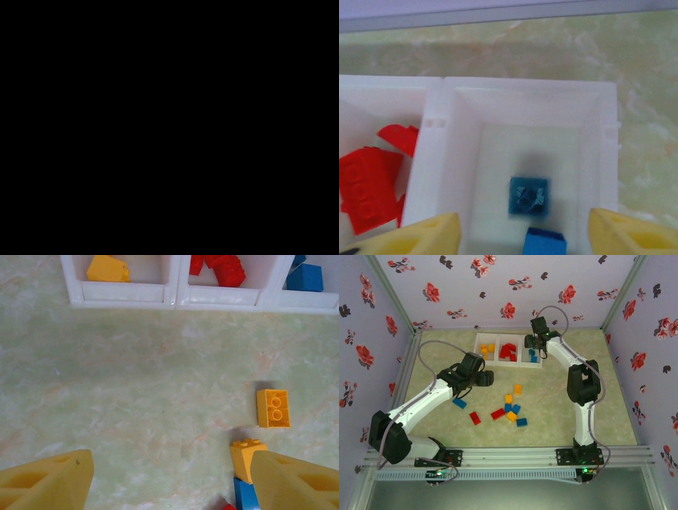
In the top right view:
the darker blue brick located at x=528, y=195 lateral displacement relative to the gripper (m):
right by 0.005
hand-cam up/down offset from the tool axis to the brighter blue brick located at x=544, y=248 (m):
down by 0.075
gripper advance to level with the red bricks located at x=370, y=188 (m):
0.072
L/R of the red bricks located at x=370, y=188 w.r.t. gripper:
left
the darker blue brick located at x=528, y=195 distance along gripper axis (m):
0.076
